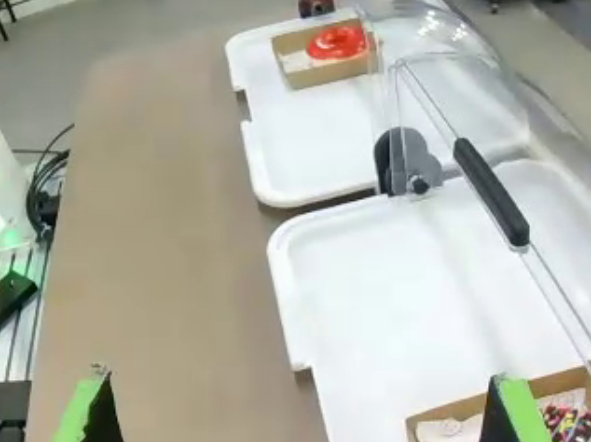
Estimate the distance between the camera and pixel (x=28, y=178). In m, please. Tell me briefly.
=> Close to 1.097 metres.
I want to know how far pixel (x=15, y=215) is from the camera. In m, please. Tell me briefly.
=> About 1.015 metres.
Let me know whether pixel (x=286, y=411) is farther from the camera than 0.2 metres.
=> Yes
